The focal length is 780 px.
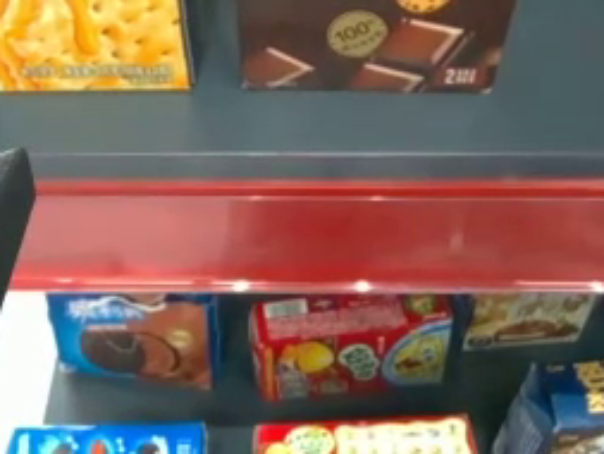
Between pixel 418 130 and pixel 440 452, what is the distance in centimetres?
33.5

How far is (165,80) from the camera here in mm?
285

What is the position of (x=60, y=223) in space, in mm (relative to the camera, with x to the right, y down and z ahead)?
(-85, -1, 271)

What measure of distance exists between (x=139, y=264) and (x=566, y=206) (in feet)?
0.497

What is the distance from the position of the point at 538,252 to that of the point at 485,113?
2.08 inches

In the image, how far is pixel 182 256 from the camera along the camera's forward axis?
28.0 cm

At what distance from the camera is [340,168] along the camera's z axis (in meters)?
0.268

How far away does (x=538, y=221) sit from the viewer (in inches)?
10.63

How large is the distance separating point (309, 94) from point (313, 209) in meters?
0.047

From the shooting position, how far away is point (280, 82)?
0.287 meters

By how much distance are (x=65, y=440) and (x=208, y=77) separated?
349 millimetres

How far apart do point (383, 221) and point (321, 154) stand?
0.032 m

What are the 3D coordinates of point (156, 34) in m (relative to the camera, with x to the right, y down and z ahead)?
(-0.052, -0.068, 0.272)

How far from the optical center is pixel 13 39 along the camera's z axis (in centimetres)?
27.3

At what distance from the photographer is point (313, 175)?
0.883 ft

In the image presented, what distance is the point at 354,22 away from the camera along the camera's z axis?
271 millimetres

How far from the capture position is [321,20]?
10.65 inches

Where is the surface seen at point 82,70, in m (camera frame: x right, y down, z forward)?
(-0.081, -0.057, 0.282)
